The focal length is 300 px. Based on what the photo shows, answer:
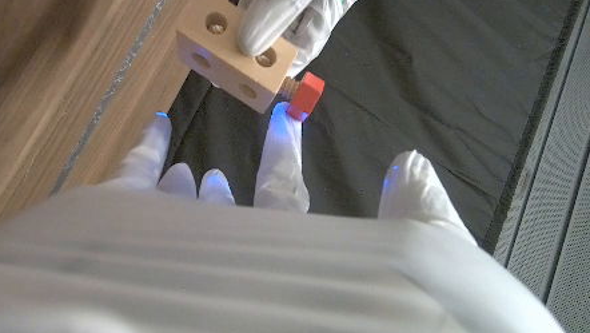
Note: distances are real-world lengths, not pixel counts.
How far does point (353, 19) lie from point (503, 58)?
1.401 feet

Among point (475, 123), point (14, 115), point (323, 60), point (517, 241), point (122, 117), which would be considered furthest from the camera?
point (517, 241)

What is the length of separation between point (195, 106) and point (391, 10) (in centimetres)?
53.5

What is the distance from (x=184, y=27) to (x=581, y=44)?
233.7 cm

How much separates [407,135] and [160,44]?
0.583 metres

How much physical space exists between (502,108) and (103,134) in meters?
0.923

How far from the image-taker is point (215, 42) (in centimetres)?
13.6

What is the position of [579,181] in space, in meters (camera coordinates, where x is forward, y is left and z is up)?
(1.505, -1.238, -0.057)

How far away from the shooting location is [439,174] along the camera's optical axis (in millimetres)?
772

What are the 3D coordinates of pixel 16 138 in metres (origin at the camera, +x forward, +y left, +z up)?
(0.224, 0.240, 0.022)

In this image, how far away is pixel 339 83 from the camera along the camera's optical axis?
28.03 inches

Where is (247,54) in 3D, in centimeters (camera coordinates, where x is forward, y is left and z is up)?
(14.6, 2.5, 5.2)

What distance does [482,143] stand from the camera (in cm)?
81.6

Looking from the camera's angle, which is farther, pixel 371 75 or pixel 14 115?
pixel 371 75

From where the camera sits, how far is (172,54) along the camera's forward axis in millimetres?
477

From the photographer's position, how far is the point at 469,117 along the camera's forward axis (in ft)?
2.662

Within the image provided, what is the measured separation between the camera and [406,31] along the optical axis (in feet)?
2.556

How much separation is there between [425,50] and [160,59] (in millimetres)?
647

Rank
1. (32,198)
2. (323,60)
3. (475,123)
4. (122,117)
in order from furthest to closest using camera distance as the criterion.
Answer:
(475,123), (323,60), (122,117), (32,198)

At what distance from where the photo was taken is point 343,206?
27.14 inches

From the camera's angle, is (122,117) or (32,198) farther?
(122,117)

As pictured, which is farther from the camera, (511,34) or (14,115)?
(511,34)

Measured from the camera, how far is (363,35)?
0.744 meters
